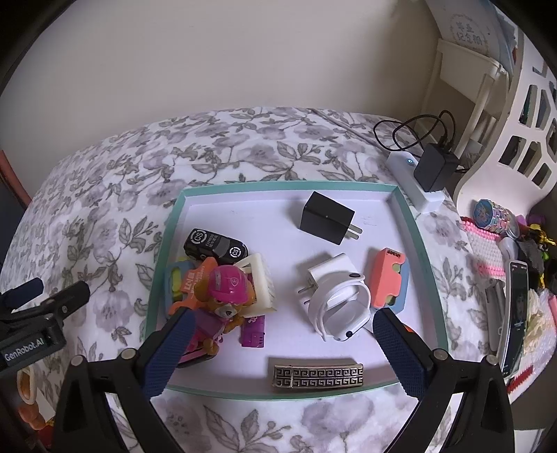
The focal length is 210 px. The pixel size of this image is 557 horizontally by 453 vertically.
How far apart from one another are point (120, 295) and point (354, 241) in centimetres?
29.4

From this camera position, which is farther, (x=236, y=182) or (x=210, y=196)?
(x=236, y=182)

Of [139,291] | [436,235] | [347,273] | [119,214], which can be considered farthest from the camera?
[119,214]

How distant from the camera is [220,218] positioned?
0.837 ft

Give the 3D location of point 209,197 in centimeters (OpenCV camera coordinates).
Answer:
(-9.4, -6.1, 26.0)

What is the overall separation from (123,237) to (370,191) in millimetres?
352

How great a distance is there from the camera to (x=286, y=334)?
0.186 meters

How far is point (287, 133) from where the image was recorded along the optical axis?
357mm

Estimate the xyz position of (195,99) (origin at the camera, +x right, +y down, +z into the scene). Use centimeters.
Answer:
(-21.8, -36.4, 41.5)

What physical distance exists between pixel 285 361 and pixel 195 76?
58.5 centimetres

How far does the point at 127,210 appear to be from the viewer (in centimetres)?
27.4

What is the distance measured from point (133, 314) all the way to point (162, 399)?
102 millimetres

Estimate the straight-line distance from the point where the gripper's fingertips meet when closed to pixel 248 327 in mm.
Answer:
72

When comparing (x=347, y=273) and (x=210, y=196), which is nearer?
(x=347, y=273)

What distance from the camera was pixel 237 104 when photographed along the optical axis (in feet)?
1.422

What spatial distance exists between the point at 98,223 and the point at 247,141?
303mm

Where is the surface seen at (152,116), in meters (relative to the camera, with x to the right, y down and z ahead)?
(-0.360, -0.356, 0.435)

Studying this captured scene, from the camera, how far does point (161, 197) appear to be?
28.3cm

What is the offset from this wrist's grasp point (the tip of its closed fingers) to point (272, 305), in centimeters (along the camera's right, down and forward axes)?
(-0.9, 1.2, 4.0)

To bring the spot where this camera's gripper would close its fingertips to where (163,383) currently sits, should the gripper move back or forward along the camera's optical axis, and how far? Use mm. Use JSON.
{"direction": "back", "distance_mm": 65}

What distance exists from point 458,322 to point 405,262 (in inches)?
4.38

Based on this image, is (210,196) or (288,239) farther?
(210,196)

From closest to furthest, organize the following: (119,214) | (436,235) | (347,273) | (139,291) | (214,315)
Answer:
1. (214,315)
2. (347,273)
3. (139,291)
4. (436,235)
5. (119,214)

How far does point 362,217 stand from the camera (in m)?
0.254

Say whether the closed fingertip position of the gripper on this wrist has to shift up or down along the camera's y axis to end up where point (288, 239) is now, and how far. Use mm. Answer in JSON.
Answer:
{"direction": "up", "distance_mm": 43}

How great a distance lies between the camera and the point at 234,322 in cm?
17.2

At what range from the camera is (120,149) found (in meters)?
0.386
